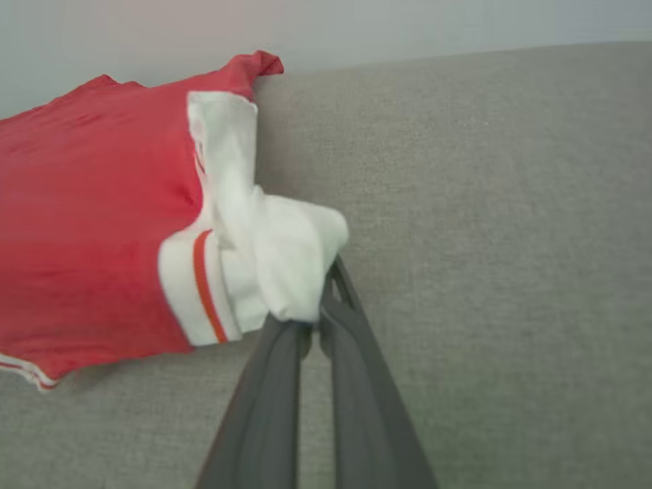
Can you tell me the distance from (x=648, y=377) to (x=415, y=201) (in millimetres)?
124

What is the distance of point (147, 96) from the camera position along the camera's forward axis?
30.6cm

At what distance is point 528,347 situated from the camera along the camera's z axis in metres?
0.14

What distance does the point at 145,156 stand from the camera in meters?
0.24

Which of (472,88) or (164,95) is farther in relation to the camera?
(164,95)

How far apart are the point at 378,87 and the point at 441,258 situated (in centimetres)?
17.1

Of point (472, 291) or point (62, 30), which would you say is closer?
point (472, 291)

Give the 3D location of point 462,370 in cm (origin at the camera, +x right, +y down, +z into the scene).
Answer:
(5.5, 5.1, 13.7)

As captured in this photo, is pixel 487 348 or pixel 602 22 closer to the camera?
pixel 487 348

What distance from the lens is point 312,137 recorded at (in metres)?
0.24

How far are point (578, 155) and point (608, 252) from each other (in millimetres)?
70

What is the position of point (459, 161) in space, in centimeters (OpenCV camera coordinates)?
(8.1, -5.0, 20.4)

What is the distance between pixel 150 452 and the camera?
0.430 feet

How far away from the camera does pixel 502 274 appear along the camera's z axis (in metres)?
0.16

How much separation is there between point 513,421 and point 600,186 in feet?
0.46

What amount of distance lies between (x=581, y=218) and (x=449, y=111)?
112 millimetres

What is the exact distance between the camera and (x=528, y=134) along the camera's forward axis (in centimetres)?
21.3

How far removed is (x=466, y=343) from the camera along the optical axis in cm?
14.2

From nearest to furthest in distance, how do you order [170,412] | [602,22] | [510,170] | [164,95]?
1. [170,412]
2. [510,170]
3. [164,95]
4. [602,22]

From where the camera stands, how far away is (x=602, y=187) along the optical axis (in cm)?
18.2

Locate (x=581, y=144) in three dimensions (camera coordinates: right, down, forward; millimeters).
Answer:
(156, -61, 204)

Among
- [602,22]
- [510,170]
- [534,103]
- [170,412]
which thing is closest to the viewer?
[170,412]

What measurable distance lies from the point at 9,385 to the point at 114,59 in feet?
1.59
